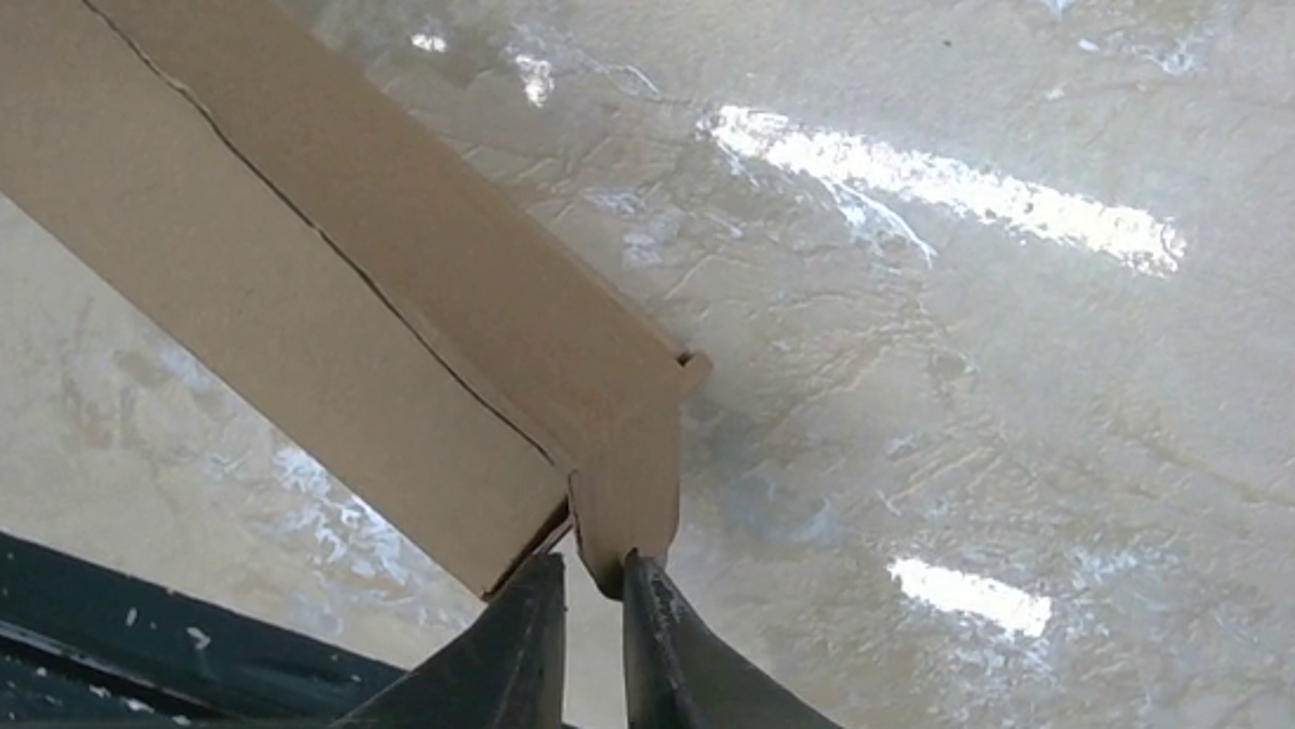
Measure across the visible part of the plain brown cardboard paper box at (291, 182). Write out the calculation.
Physical size ≈ 6.0 cm
Edges: (167, 329), (372, 88)
Size in pixels = sqrt((372 - 167)^2 + (329 - 88)^2) = 316 px
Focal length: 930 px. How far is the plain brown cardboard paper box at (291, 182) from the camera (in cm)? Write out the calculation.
Distance = focal length * physical size / size in pixels = 930 * 6.0 / 316 = 17.7 cm
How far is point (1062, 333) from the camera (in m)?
0.235
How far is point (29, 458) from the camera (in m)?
0.295
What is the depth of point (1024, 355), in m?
0.237
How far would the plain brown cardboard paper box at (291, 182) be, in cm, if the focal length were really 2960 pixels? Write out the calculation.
Distance = focal length * physical size / size in pixels = 2960 * 6.0 / 316 = 56.2 cm
